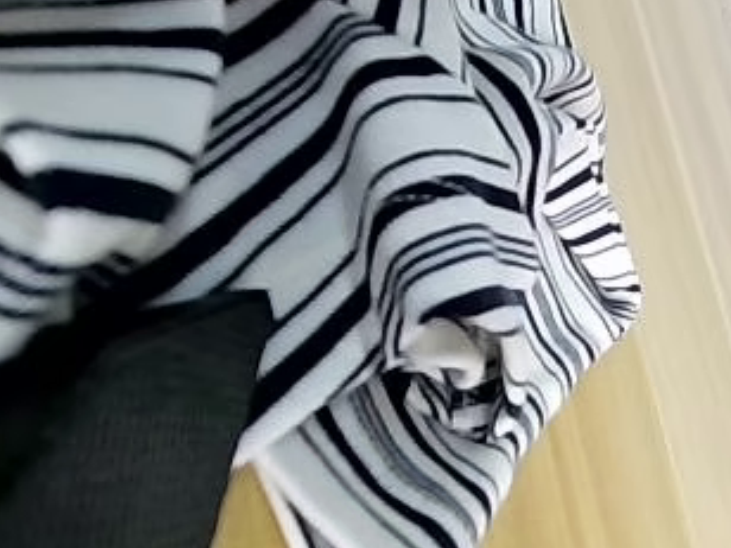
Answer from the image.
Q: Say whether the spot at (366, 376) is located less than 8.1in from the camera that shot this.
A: yes
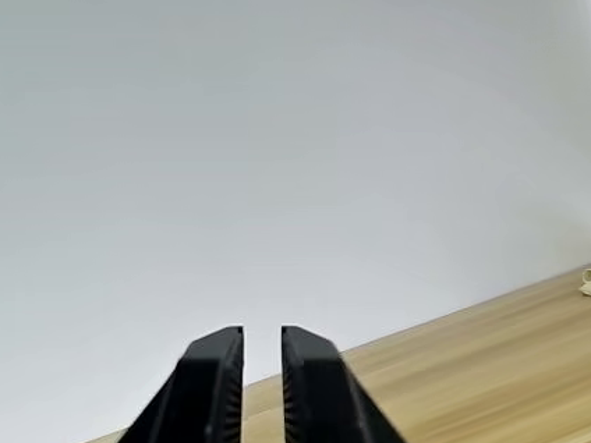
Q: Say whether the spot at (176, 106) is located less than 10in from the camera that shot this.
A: no
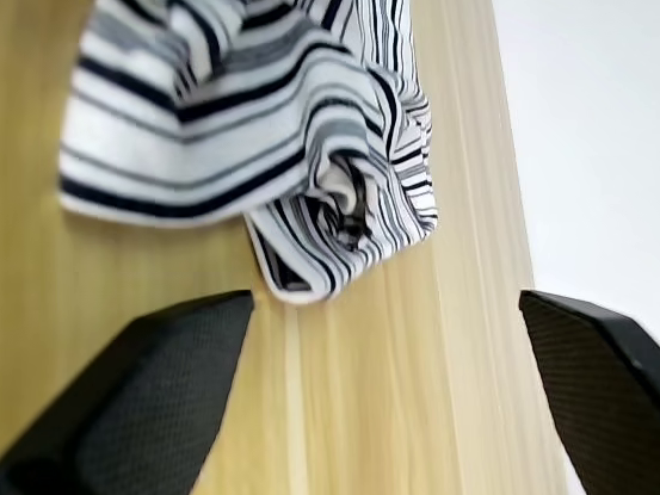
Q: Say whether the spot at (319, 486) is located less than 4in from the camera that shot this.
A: no
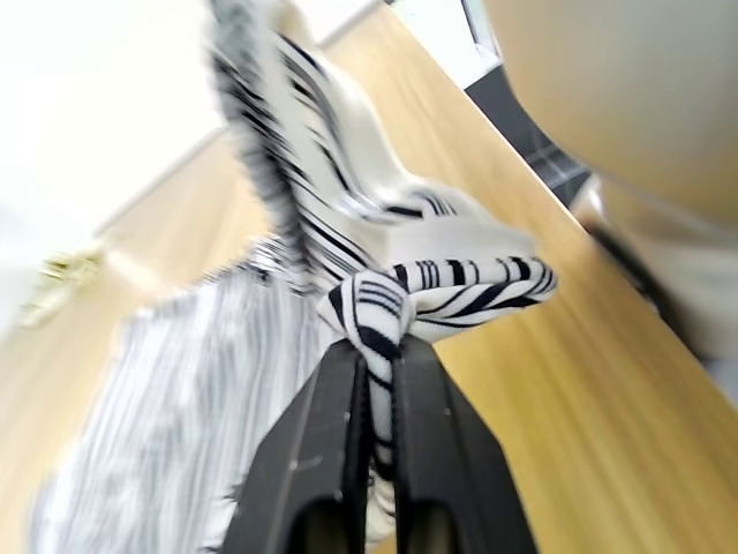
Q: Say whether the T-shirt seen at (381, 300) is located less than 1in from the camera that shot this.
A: no
